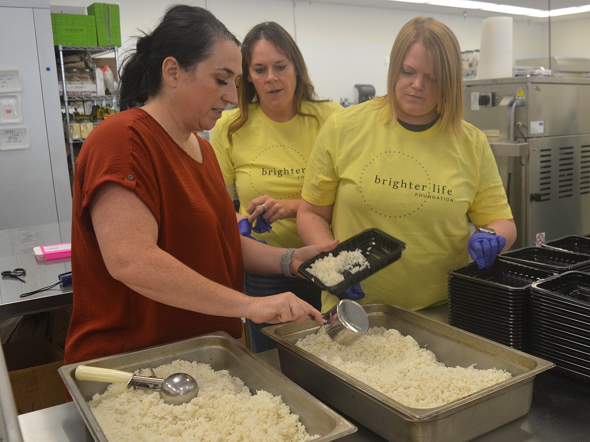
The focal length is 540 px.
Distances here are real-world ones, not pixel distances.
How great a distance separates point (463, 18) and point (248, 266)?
8219 millimetres

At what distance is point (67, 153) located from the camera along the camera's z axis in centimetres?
493

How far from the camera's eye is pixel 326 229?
1.79m

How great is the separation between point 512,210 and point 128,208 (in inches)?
100

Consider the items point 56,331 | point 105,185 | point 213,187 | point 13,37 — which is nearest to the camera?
point 105,185

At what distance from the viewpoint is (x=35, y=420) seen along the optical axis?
1112 mm

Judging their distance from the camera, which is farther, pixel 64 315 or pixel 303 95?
pixel 64 315

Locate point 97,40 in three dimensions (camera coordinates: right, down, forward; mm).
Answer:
(-1743, -1594, 4777)

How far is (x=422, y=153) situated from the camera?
5.41 feet

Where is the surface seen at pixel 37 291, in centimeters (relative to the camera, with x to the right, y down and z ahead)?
(-96, 26, 203)

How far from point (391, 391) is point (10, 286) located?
1661 millimetres

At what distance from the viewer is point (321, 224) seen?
1.80 m

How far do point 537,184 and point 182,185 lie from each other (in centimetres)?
245

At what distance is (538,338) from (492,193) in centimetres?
57

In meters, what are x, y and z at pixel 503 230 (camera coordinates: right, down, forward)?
(0.65, 0.03, 1.69)

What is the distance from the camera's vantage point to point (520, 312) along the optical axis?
1.29 metres

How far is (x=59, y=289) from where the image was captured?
2.05m

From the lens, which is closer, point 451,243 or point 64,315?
point 451,243

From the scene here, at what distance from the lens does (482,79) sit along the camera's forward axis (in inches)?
124

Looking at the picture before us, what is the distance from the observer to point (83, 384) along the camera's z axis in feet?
3.60

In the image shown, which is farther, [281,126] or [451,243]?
[281,126]

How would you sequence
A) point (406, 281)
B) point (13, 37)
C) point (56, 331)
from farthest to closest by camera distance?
point (13, 37)
point (56, 331)
point (406, 281)

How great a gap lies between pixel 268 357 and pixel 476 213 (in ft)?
2.74
